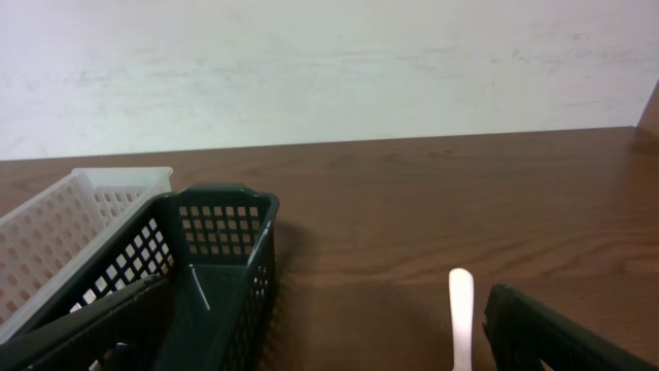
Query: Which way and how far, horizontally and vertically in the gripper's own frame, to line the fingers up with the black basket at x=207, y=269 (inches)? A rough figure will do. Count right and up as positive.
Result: [-5, -6]
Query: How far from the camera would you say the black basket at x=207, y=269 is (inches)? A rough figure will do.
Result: 14
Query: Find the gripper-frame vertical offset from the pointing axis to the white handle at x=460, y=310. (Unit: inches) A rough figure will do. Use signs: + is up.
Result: -6
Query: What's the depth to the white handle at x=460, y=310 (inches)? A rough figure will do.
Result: 11
